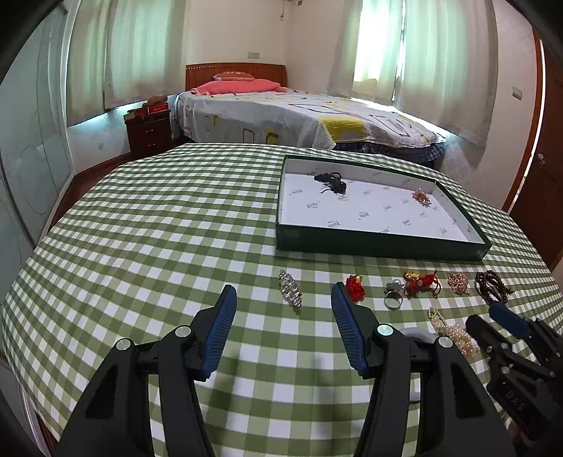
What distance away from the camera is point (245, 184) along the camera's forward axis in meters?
0.35

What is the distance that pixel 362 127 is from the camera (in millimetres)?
674

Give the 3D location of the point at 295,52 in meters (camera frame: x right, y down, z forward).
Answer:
(0.140, -2.396, 2.070)

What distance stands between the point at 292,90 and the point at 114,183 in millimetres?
2504

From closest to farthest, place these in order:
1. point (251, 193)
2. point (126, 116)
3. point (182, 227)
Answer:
point (182, 227) < point (251, 193) < point (126, 116)

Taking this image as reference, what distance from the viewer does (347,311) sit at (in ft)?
0.30

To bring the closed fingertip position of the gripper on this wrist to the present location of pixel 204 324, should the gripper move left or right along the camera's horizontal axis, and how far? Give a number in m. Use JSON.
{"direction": "left", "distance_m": 0.034}

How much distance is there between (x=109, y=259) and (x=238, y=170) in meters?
0.28

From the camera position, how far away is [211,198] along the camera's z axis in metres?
0.31

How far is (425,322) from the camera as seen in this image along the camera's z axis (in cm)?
16.6

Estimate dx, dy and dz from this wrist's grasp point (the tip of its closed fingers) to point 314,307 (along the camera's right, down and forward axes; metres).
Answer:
(0.027, 0.029, 0.052)

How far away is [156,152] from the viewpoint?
68.66 inches

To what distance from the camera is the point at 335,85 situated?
182.5 cm

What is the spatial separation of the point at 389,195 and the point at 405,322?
256 millimetres

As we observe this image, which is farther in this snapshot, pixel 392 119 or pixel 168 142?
pixel 168 142

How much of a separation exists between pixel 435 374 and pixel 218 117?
1311 millimetres

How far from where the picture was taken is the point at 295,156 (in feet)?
1.21

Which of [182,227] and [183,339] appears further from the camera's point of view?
[182,227]

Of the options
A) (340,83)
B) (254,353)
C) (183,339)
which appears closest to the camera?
(183,339)

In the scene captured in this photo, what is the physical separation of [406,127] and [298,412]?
1461 mm

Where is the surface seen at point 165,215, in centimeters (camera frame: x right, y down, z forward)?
(-16.7, -2.8, 27.0)

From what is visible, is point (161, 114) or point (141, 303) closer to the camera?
point (141, 303)

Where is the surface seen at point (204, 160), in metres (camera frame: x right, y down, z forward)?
(-0.173, -0.164, 0.429)

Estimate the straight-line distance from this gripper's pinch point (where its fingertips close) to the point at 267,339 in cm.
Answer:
5.6

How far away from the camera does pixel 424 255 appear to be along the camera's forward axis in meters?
0.23

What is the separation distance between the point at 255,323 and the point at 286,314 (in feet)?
0.09

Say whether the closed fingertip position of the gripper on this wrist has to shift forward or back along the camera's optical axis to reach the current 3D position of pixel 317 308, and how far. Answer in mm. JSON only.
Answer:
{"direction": "forward", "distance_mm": 51}
